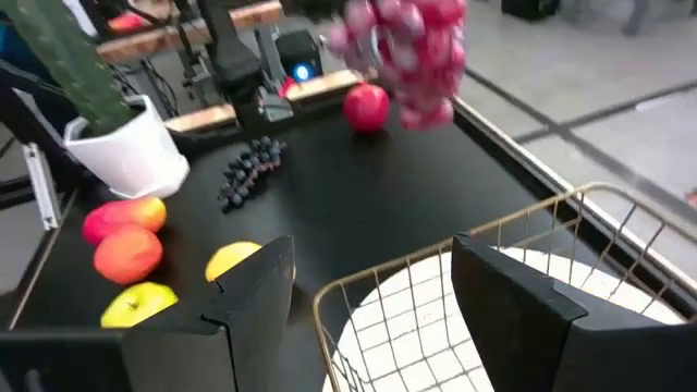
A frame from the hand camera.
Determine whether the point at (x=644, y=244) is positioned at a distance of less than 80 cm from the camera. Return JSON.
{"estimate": true}

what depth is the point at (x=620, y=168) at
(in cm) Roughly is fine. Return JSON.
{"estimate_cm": 160}

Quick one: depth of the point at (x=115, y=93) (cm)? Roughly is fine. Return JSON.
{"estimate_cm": 52}

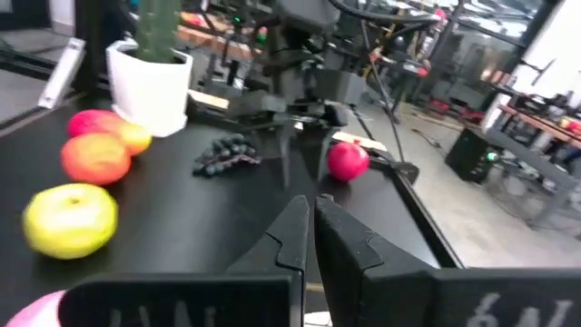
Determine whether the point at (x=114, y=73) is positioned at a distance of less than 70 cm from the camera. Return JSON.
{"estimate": true}

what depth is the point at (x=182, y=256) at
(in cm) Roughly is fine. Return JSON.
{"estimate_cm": 34}

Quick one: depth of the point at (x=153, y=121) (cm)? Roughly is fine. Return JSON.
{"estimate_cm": 53}

